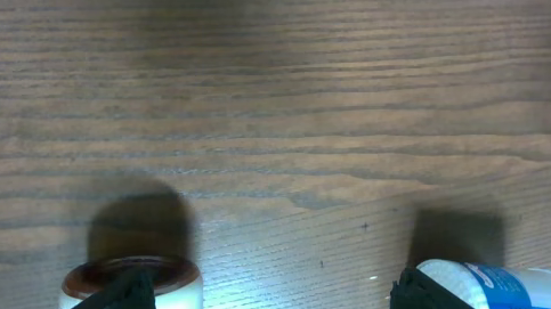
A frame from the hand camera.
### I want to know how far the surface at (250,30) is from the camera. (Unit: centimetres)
22.9 centimeters.

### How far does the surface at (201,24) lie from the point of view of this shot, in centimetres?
22.3 centimeters.

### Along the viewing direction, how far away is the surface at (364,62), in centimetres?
24.6 centimeters.

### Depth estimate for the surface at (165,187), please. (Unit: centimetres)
21.8 centimeters.

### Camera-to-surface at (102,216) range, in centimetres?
21.0 centimeters.

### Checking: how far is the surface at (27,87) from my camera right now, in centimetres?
20.2 centimeters.

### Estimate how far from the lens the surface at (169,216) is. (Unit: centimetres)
21.8 centimeters.

